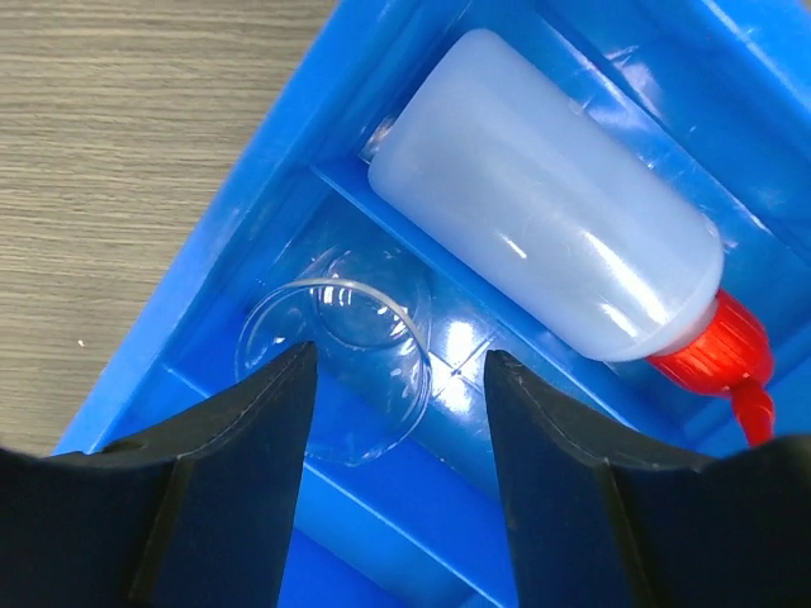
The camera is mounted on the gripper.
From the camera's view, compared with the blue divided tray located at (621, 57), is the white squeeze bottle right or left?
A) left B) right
A)
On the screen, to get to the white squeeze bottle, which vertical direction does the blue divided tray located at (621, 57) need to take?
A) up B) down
B)
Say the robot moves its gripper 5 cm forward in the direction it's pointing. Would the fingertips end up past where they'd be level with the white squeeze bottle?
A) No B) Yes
B)
